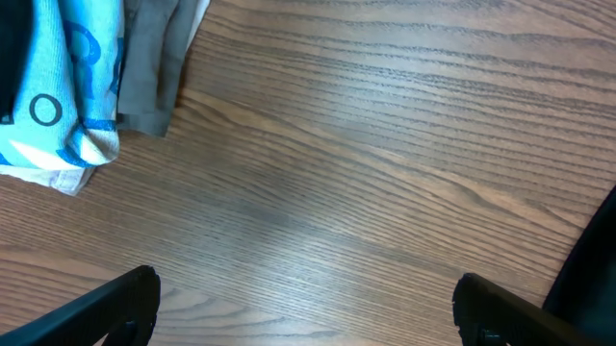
> by how far is the black fabric located at [580, 301] above or below the gripper axis in the wrist cam image
Use a full sentence.
In the gripper's frame, the black fabric located at [580, 301] sits relative to its pointing line, up or down, at 5.5 inches down.
> Looking at the gripper, is the black fabric located at [580, 301] off to its left or its right? Use a full sentence.
Relative to my fingers, the black fabric located at [580, 301] is on my right.
> How far forward of the tool tip is the black fabric located at [580, 301], along the tool axis? Use a full sentence.
Depth-wise, along the approach, the black fabric located at [580, 301] lies in front of the fingers by 4.6 inches.
